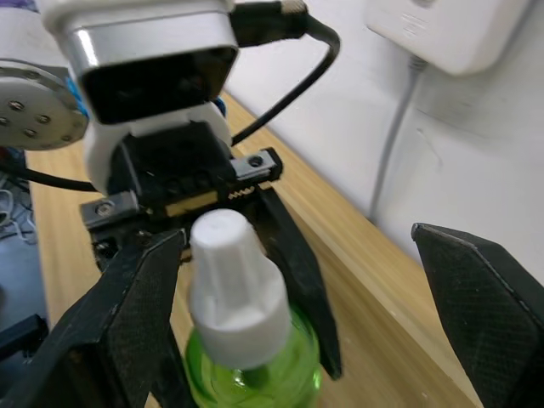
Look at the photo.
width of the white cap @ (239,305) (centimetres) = 2.5
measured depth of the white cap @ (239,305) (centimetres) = 8.5
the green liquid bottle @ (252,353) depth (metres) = 0.088
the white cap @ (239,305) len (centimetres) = 4.4
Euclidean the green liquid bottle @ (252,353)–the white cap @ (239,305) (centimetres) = 1.4
